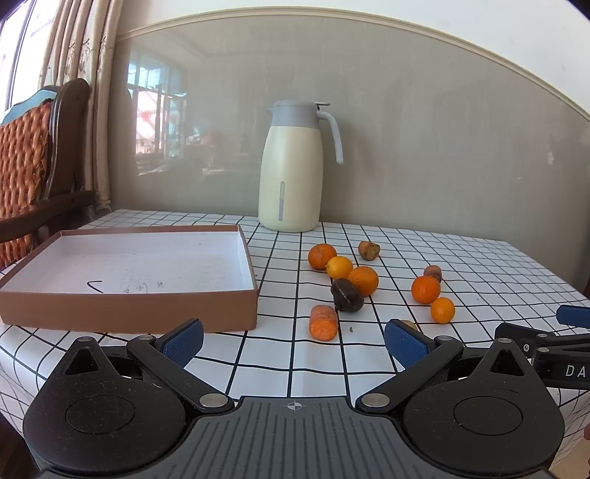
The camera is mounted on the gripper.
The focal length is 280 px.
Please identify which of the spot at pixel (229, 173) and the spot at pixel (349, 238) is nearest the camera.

the spot at pixel (349, 238)

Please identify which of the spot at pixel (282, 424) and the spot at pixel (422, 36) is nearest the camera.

the spot at pixel (282, 424)

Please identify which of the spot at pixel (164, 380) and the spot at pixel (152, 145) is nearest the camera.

the spot at pixel (164, 380)

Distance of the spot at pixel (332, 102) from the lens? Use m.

about 0.589 m

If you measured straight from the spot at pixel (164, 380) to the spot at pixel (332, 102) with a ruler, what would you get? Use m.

about 0.670 m

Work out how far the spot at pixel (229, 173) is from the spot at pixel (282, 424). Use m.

about 0.676 m

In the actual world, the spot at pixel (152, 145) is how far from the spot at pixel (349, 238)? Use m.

about 0.572 m

